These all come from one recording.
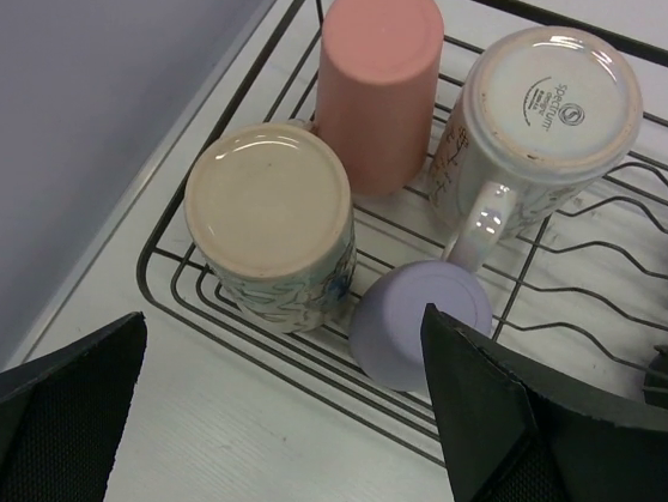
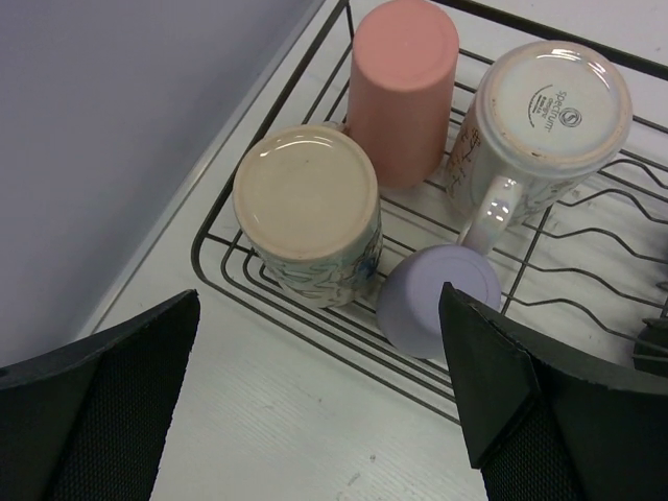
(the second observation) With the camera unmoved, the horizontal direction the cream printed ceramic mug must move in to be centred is left.
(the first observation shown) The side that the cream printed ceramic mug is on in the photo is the right.
